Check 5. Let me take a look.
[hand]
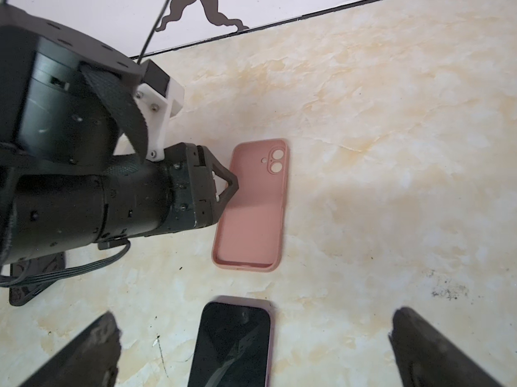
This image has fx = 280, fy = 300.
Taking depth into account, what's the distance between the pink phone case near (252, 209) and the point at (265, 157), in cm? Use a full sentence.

A straight line from the pink phone case near (252, 209) to the point at (265, 157) would be 6.7 centimeters long.

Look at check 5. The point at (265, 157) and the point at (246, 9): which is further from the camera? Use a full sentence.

Comparing the point at (246, 9) and the point at (265, 157), the more distant object is the point at (246, 9).

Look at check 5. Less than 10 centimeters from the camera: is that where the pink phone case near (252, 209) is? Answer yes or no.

No

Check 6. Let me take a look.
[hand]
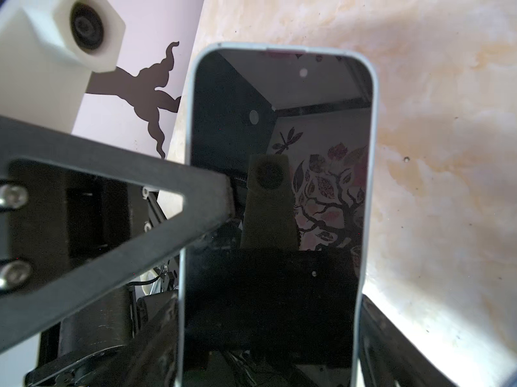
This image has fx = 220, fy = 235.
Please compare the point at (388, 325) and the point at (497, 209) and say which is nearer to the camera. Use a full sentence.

Of the point at (388, 325) and the point at (497, 209), nearest the camera position is the point at (388, 325).

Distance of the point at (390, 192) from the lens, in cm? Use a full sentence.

The range from the camera to the point at (390, 192) is 14.3 centimeters.

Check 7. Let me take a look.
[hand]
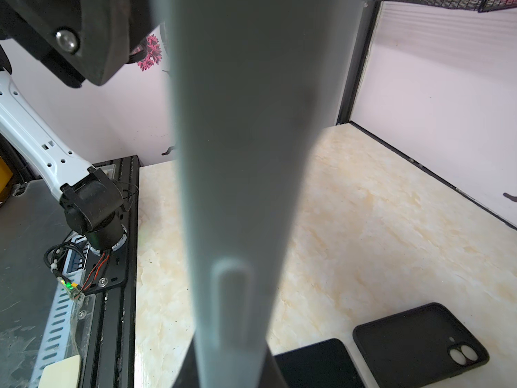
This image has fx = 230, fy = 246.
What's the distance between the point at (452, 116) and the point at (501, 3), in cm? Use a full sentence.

A straight line from the point at (452, 116) to the point at (501, 3) would be 26.8 centimeters long.

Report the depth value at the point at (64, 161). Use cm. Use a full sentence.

The camera is separated from the point at (64, 161) by 32.6 centimeters.

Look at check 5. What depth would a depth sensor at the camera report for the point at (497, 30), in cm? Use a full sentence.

The point at (497, 30) lies at roughly 33.3 centimeters from the camera.

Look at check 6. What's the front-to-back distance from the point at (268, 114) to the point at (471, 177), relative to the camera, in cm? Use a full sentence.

Relative to the camera, the point at (471, 177) is deeper than the point at (268, 114) by 3.2 centimeters.

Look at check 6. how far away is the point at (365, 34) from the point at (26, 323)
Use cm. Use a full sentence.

The distance from the point at (26, 323) to the point at (365, 34) is 23.2 centimeters.

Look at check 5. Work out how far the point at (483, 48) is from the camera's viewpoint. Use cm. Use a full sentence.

Seen from the camera, the point at (483, 48) lies at a depth of 32.9 centimeters.

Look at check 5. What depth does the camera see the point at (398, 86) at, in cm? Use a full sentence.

Seen from the camera, the point at (398, 86) lies at a depth of 34.1 centimeters.

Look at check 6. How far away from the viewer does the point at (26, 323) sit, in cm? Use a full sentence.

The camera is separated from the point at (26, 323) by 6.3 centimeters.

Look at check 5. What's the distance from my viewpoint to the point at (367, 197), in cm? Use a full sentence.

Measured from the camera, the point at (367, 197) is 29.1 centimeters away.

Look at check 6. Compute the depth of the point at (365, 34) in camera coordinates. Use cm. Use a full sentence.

Seen from the camera, the point at (365, 34) lies at a depth of 16.2 centimeters.

